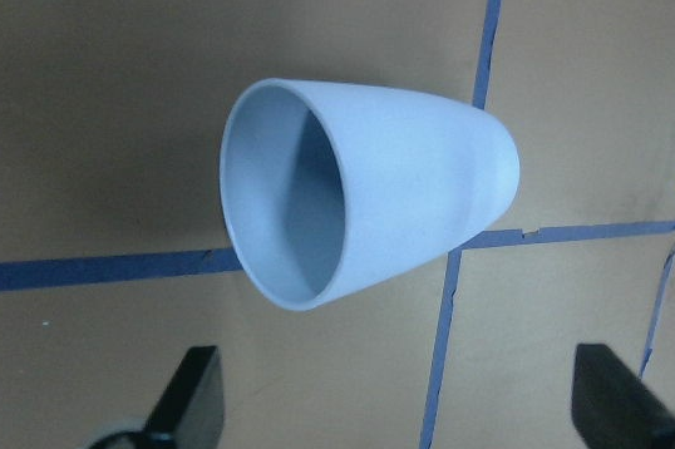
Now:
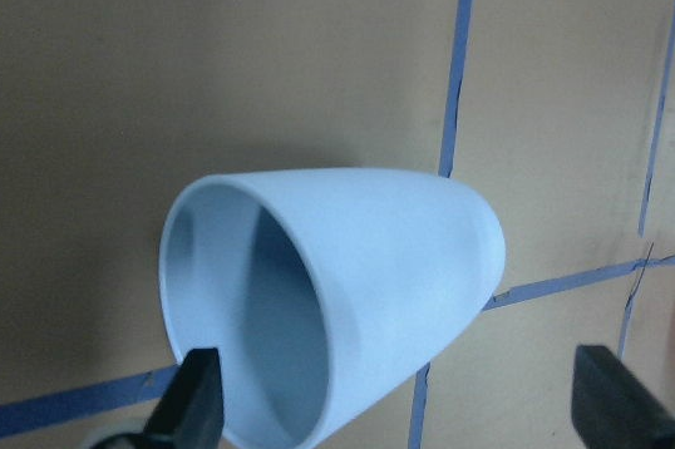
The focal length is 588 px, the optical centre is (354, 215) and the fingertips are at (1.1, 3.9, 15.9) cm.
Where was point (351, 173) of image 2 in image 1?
[386, 91]
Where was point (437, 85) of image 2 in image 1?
[471, 30]
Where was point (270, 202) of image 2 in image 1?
[314, 104]
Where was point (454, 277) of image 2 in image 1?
[463, 192]
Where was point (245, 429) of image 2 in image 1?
[279, 289]
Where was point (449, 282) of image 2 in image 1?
[457, 195]
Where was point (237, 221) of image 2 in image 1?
[287, 121]
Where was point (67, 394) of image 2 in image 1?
[144, 257]
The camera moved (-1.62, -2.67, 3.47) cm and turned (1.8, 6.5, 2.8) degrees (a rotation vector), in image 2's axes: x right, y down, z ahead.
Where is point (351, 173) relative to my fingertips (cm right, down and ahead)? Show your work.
Match in image 1: (386, 91)
Lens distortion: small
With the camera's turn undone = (386, 91) rotated by (-1.8, -6.5, -2.8) degrees = (314, 110)
Shift in y = 110 - 173 = -63 px
Pixels from centre = 110 - 215 = -105 px
Depth = (focal length * move down - pixels from centre * move ahead) / shift = (588 * (-2.67) - (-105) * 3.47) / (-63) = (-1569.96 - (-364.35)) / (-63) = -1205.61 / (-63) = 19.1 cm
Right of the camera = (x - centre x) * depth / focal length = (351 - 354) * 19.1 / 588 = -0.1 cm
Down from the camera = (y - centre y) * depth / focal length = (173 - 215) * 19.1 / 588 = -1.4 cm
From the fingertips = (right, down, depth) - fingertips = (-0.1, -1.4, 19.1) - (1.1, 3.9, 15.9) = (-1.2, -5.3, 3.2) cm
Between the fingers? no
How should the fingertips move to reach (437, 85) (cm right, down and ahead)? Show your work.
Match in image 1: (471, 30)
Lens distortion: small
With the camera's turn undone = (471, 30) rotated by (-1.8, -6.5, -2.8) degrees = (394, 49)
Shift in x = 394 - 437 = -43 px
Pixels from centre = 394 - 354 = 40 px
Depth = (focal length * move right - pixels from centre * move ahead) / shift = (588 * (-1.62) - 40 * 3.47) / (-43) = (-952.56 - 138.8) / (-43) = -1091.36 / (-43) = 25.4 cm
Right of the camera = (x - centre x) * depth / focal length = (437 - 354) * 25.4 / 588 = 3.6 cm
Down from the camera = (y - centre y) * depth / focal length = (85 - 215) * 25.4 / 588 = -5.6 cm
From the fingertips = (right, down, depth) - fingertips = (3.6, -5.6, 25.4) - (1.1, 3.9, 15.9) = (2.5, -9.5, 9.5) cm
Between the fingers? no
